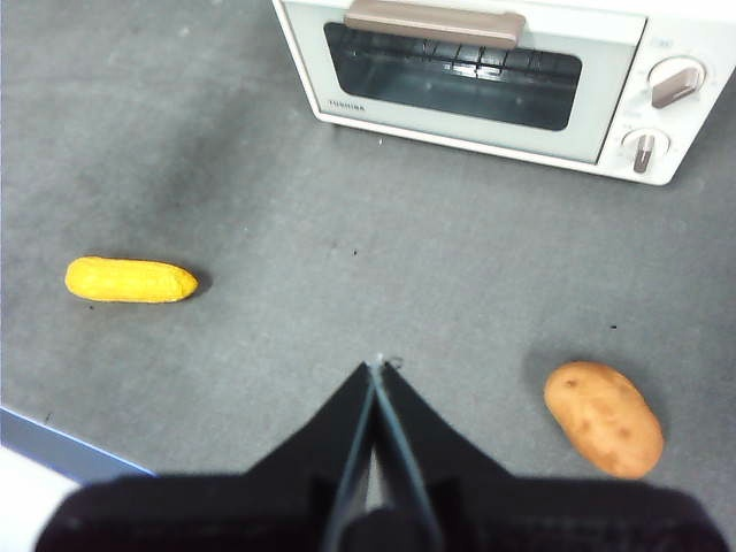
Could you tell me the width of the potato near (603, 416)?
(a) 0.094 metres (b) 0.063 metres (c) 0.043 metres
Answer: b
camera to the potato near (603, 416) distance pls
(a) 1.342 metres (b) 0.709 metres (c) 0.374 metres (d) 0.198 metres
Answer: c
